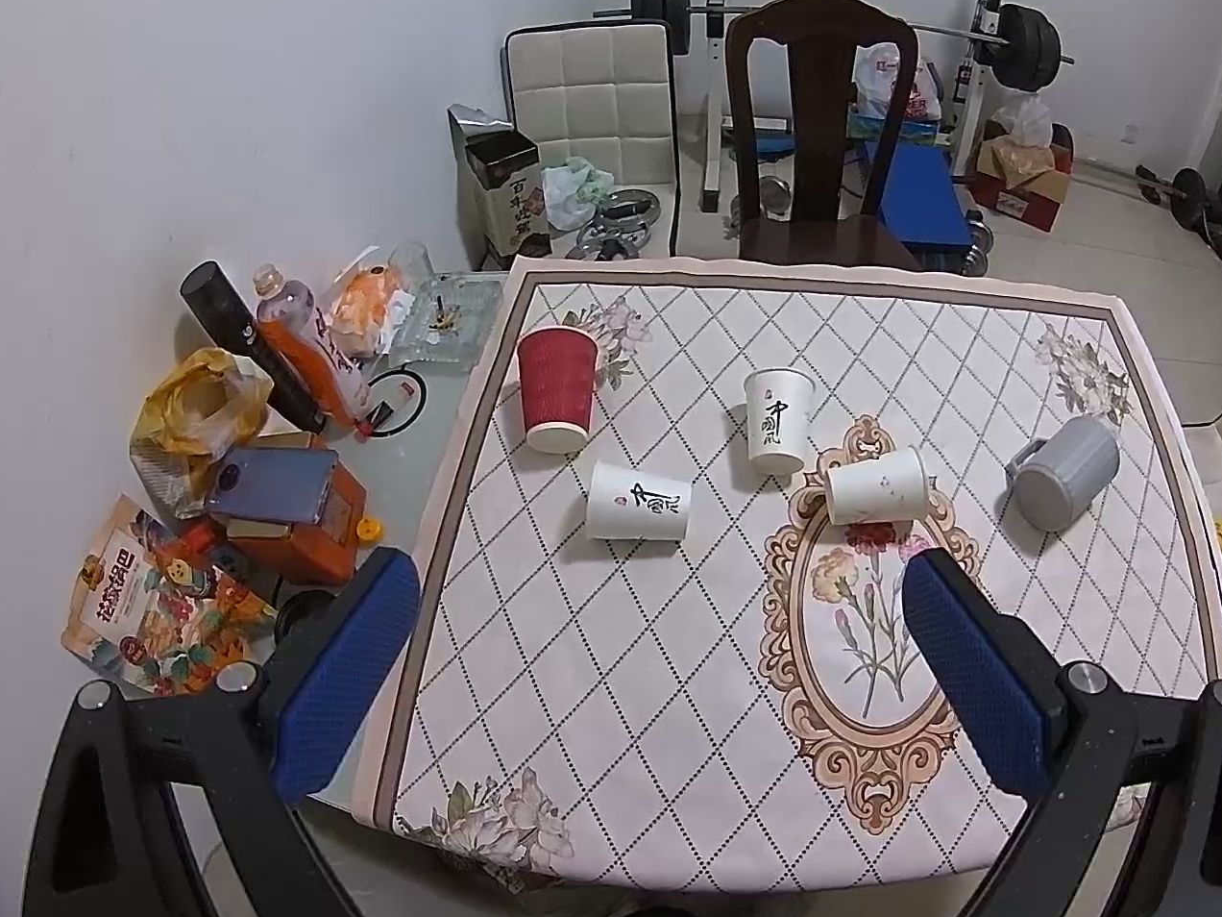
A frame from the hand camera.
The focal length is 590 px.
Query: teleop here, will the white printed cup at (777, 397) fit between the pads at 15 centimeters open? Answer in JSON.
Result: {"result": true}
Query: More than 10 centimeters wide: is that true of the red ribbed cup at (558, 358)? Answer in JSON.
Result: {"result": false}
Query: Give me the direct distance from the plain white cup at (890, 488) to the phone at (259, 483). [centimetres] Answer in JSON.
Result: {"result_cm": 57.4}
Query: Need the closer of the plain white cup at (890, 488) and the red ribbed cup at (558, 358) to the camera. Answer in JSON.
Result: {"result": "plain white cup"}
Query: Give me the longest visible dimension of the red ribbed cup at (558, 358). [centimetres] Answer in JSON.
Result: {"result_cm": 13.0}
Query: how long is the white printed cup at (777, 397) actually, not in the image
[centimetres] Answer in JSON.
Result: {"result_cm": 10.5}
